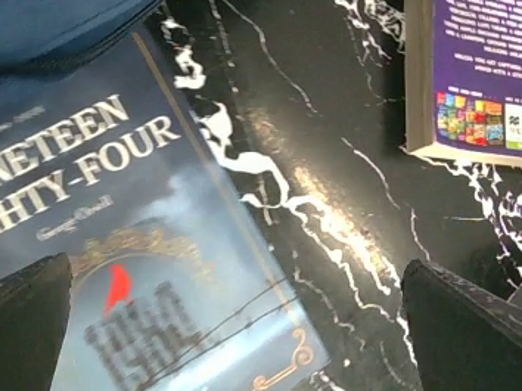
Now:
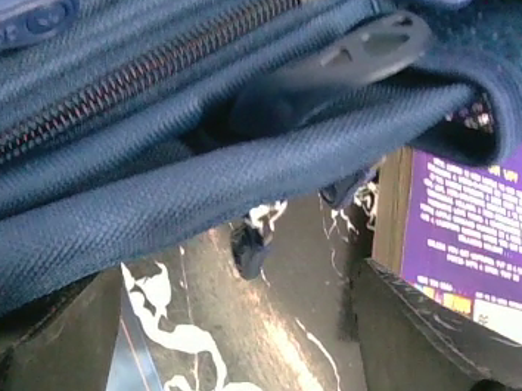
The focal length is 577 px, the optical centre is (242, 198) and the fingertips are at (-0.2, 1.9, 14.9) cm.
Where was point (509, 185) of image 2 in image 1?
out of view
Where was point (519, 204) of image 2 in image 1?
out of view
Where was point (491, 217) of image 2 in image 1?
[515, 26]
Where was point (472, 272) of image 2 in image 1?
[500, 78]
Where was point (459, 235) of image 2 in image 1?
[484, 46]
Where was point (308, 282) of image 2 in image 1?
[350, 106]
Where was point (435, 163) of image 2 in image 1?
out of view
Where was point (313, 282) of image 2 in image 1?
[354, 106]
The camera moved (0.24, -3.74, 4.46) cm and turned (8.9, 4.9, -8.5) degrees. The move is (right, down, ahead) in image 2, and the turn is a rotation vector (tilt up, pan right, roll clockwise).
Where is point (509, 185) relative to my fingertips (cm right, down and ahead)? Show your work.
Match in image 1: out of view, so can't triangulate
Estimated depth ≈ 35.2 cm
Right of the camera = (x - centre x) × depth / focal length = (509 - 242) × 35.2 / 577 = 16.3 cm
Down from the camera = (y - centre y) × depth / focal length = (185 - 198) × 35.2 / 577 = -0.8 cm
From the fingertips = (right, down, depth) - fingertips = (16.3, -0.8, 35.2) - (-0.2, 1.9, 14.9) = (16.5, -2.7, 20.3) cm
Between the fingers? no
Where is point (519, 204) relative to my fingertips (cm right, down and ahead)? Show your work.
Match in image 1: out of view, so can't triangulate
Estimated depth ≈ 35.3 cm
Right of the camera ≈ 17.1 cm
Down from the camera ≈ 0.4 cm
From the fingertips = (right, down, depth) - fingertips = (17.1, 0.4, 35.3) - (-0.2, 1.9, 14.9) = (17.3, -1.5, 20.4) cm
Between the fingers? no
